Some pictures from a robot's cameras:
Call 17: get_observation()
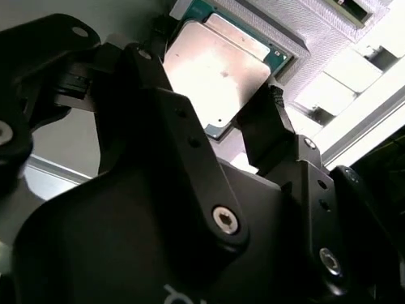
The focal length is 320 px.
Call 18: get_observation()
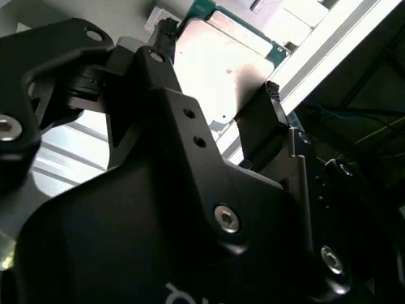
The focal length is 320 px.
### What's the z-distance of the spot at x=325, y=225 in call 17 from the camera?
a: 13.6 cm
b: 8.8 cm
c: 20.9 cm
b

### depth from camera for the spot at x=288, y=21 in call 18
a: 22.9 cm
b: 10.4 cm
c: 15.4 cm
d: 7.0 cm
a

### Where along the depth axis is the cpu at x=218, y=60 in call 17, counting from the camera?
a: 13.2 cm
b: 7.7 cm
a

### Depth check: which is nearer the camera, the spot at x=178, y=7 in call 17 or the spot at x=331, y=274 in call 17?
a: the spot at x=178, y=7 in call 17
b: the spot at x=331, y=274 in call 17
b

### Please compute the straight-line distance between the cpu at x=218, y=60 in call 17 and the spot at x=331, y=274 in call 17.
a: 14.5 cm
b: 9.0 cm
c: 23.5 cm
b

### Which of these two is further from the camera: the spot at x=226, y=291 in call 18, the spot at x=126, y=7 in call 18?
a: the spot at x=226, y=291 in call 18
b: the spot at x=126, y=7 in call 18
b

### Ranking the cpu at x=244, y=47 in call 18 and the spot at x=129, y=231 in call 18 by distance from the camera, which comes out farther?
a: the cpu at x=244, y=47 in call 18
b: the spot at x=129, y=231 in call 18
a

